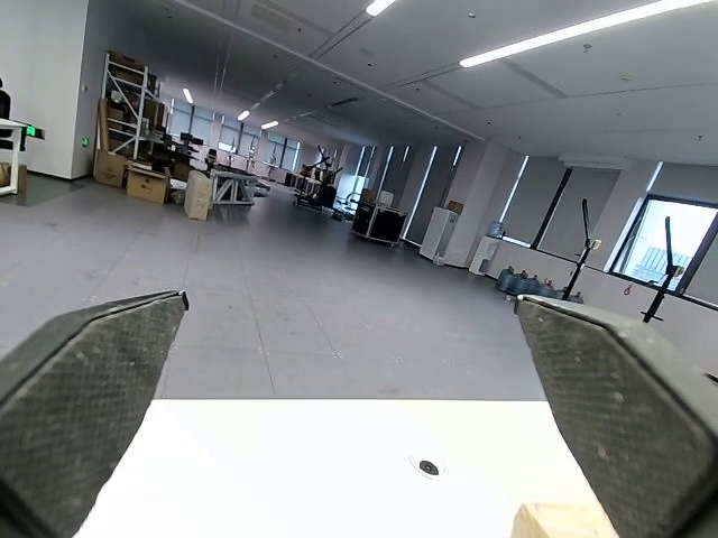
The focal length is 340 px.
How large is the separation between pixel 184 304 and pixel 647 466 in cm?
11.5

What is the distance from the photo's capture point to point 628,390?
60 mm

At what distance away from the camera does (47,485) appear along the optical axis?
0.079 meters

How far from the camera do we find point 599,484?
0.070m

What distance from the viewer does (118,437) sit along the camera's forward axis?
0.240 ft

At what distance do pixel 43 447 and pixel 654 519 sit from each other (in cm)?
12.1

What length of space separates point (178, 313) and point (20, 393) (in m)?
0.041

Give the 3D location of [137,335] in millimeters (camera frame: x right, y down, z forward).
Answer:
(-50, 11, 77)

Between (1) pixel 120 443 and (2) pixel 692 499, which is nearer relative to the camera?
(2) pixel 692 499

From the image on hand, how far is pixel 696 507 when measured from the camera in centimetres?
5.0

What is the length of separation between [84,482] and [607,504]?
0.115m

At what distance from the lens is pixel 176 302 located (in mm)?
95

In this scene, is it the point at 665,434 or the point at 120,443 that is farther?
the point at 120,443

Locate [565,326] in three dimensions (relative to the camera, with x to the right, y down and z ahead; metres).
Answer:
(0.045, 0.009, 0.074)

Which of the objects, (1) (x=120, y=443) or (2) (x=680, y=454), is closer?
(2) (x=680, y=454)

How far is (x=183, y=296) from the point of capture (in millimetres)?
101

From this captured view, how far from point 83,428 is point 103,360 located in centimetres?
1.6

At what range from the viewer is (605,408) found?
0.065 metres

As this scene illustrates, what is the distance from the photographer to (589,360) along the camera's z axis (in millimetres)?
68

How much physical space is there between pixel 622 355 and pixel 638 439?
0.014 meters

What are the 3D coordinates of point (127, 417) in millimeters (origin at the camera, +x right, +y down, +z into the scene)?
(-50, 29, 75)
